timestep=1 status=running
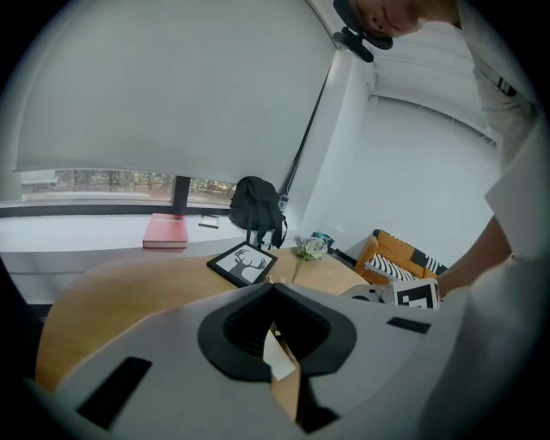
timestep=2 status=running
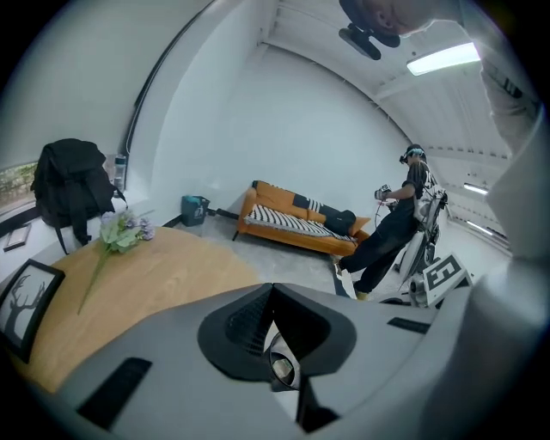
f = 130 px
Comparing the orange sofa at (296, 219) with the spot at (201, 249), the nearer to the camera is the spot at (201, 249).
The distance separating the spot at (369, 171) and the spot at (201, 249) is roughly 99.7 inches.
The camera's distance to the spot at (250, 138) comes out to 58.4 inches.
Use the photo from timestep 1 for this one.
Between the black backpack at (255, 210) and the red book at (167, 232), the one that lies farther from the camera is the black backpack.
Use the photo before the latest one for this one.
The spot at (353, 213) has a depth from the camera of 67.5 inches.
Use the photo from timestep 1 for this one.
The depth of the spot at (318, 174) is 41.4 inches.
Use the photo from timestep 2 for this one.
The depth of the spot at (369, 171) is 71.0 inches.
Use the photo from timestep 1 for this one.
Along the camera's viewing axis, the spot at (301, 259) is 21.4 inches out.
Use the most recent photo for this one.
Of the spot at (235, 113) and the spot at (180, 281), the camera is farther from the spot at (235, 113).
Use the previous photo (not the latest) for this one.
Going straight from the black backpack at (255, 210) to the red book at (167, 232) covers 18.9 inches.
